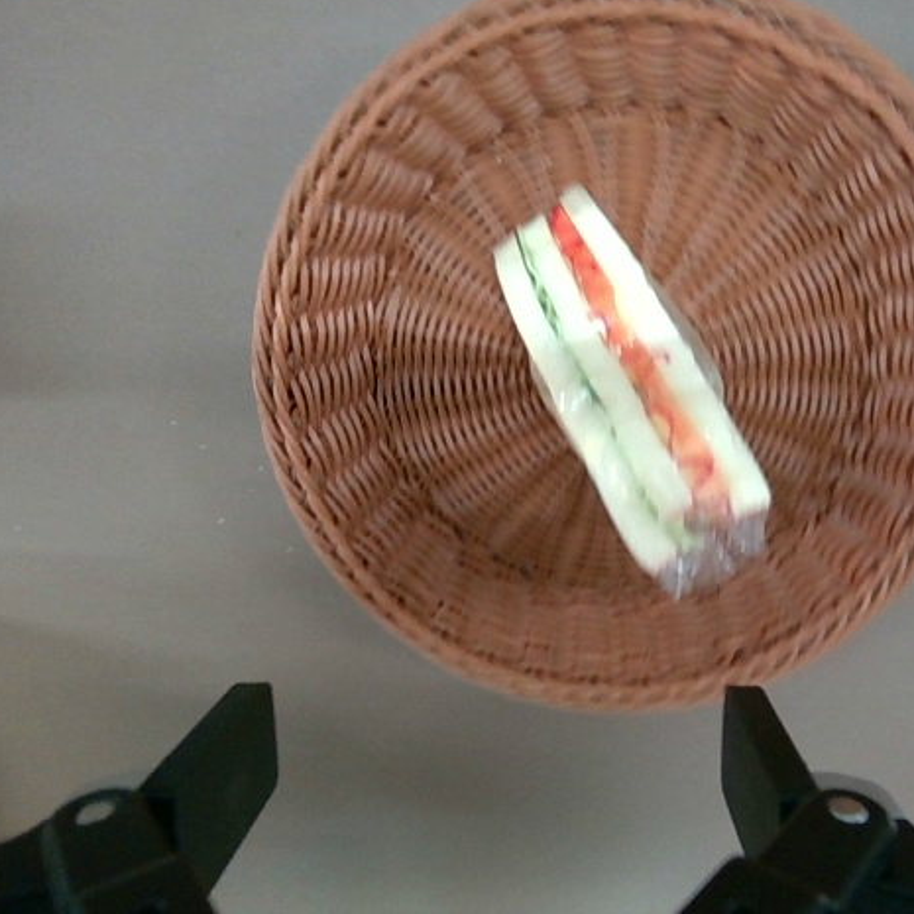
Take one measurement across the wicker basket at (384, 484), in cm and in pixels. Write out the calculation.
True size ≈ 28.8 cm
Edges: (424, 648), (837, 28)
Size in pixels = sqrt((837 - 424)^2 + (648 - 28)^2) = 745 px
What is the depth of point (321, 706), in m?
0.407
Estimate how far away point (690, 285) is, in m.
0.326
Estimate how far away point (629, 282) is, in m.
0.267
